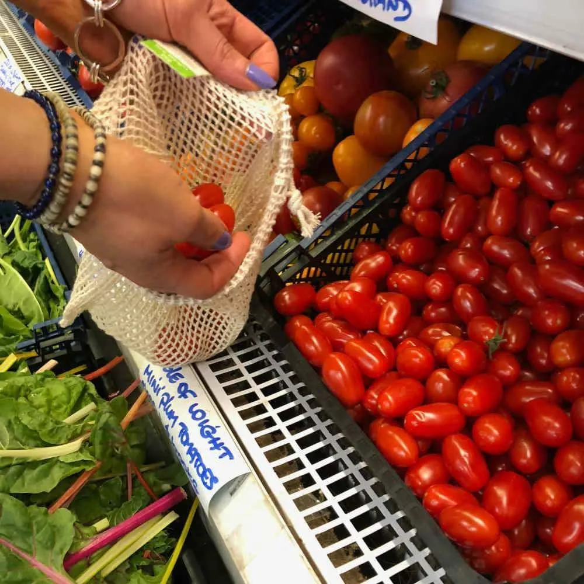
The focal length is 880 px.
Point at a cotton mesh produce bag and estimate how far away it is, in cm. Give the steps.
Position in the image: (199, 156)
Edges: (166, 364), (211, 76)
Apparent size = √((211 - 166)² + (364 - 76)²) = 291 px
True size ≈ 20.8 cm
Depth = focal length × true size / apparent size = 880 × 20.8 / 291 = 62.9 cm
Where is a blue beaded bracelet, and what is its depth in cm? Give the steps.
Position in the image: (54, 159)
Edges: (37, 218), (50, 101)
Apparent size = √((50 - 37)² + (218 - 101)²) = 118 px
True size ≈ 6.3 cm
Depth = focal length × true size / apparent size = 880 × 6.3 / 118 = 47.0 cm
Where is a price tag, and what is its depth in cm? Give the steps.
Position in the image: (193, 428)
Edges: (134, 353), (224, 485)
Apparent size = √((224 - 134)² + (485 - 353)²) = 160 px
True size ≈ 11.4 cm
Depth = focal length × true size / apparent size = 880 × 11.4 / 160 = 62.7 cm
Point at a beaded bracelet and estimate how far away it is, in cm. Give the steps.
Position in the image: (66, 163)
Edges: (49, 226), (63, 101)
Apparent size = √((63 - 49)² + (226 - 101)²) = 126 px
True size ≈ 6.8 cm
Depth = focal length × true size / apparent size = 880 × 6.8 / 126 = 47.5 cm
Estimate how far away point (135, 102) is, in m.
0.60
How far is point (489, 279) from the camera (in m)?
0.67
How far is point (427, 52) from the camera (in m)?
0.84
